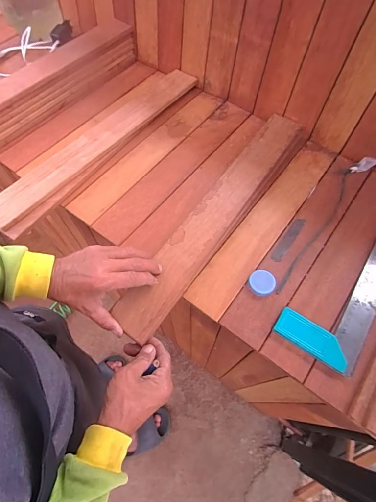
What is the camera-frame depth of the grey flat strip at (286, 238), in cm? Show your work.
Edge pixels: (301, 219), (272, 260)
Real span across the view ≈ 8.3 cm
Span in pixels = √((301 − 272)² + (260 − 219)²) = 50 px
Focal length ≈ 290 px
Distance = focal length × real span ÷ span in pixels = 290 × 8.3 ÷ 50 = 48.1 cm
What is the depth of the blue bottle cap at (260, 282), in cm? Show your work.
Edge pixels: (247, 282), (276, 282)
Real span across the view ≈ 4.4 cm
Span in pixels = 276 − 247 = 29 px
Distance = focal length × real span ÷ span in pixels = 290 × 4.4 ÷ 29 = 44.0 cm
